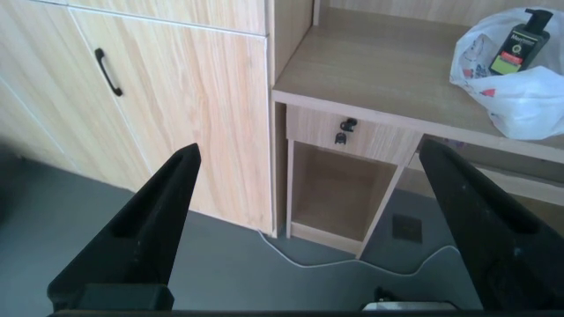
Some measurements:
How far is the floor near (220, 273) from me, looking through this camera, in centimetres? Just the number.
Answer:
96
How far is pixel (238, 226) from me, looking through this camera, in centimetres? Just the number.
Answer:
107
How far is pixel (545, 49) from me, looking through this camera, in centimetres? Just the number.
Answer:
57
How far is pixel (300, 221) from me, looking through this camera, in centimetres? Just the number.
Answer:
96
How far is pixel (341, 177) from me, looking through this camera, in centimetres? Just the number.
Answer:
107
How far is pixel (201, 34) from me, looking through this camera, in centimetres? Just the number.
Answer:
53
